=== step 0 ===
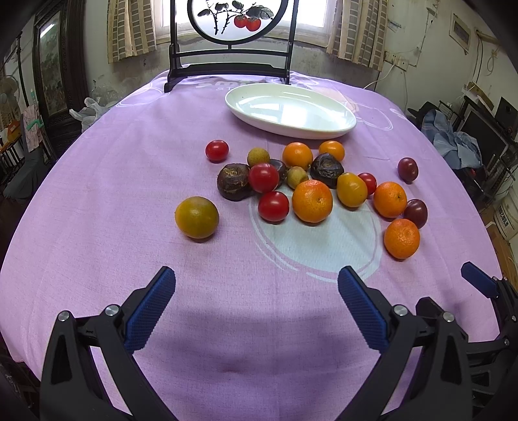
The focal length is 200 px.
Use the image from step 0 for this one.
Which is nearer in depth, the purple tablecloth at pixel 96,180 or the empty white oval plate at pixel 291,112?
the purple tablecloth
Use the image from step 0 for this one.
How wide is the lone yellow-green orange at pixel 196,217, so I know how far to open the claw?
about 3.8 cm
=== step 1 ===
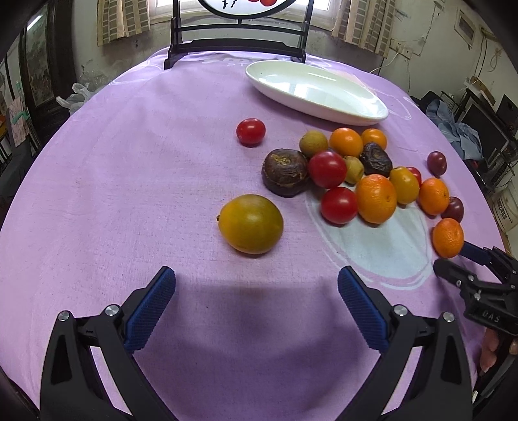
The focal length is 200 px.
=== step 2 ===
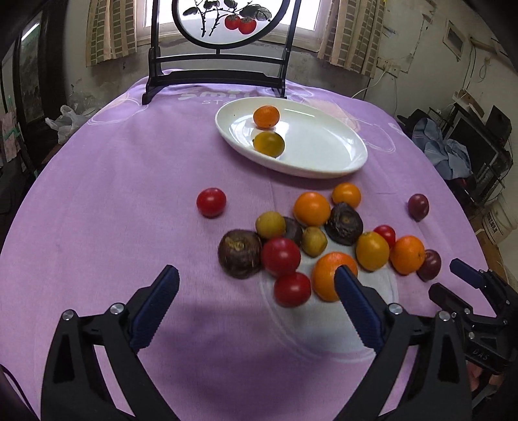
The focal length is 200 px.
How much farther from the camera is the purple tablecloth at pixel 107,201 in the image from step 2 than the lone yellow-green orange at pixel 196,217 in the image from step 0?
3.0 cm
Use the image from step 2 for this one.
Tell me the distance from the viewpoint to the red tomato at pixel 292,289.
about 14.4 cm
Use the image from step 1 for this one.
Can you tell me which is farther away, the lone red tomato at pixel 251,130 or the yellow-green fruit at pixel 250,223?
the lone red tomato
